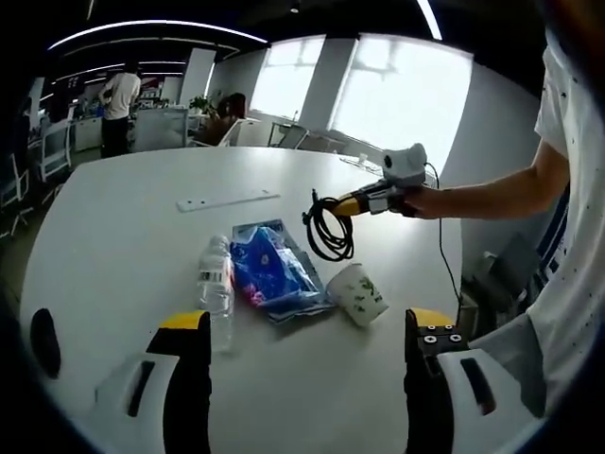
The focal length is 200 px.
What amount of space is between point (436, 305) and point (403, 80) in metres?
2.749

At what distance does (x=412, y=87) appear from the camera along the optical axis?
183.3 centimetres

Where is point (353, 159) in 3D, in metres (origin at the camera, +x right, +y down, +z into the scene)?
(0.417, -0.610, 1.742)

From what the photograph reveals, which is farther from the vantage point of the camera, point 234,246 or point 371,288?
point 234,246

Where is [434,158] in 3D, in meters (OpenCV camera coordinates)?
(1.507, -0.798, 1.934)

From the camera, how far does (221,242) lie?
284 mm

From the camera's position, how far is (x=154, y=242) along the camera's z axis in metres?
0.281

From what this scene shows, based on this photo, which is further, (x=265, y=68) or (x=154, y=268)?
(x=265, y=68)

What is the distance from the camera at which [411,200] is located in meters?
0.331

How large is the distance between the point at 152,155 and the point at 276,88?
3.755 metres

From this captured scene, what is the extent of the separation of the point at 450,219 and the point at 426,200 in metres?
0.991

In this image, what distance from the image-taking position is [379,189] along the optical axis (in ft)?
1.186

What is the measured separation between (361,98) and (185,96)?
186.25 inches

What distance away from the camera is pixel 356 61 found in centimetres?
218.6

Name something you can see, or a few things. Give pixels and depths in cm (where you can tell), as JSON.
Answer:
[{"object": "blue tissue pack", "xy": [273, 274], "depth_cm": 27.4}, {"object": "black mouse", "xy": [43, 340]}, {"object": "paper cup", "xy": [358, 294], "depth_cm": 25.9}, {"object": "white power strip", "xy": [228, 200], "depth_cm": 48.1}, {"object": "cable", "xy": [327, 230]}, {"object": "clear water bottle", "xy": [216, 290]}]

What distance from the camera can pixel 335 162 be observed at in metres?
1.322

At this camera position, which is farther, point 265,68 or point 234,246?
point 265,68

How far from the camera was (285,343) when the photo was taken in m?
0.219
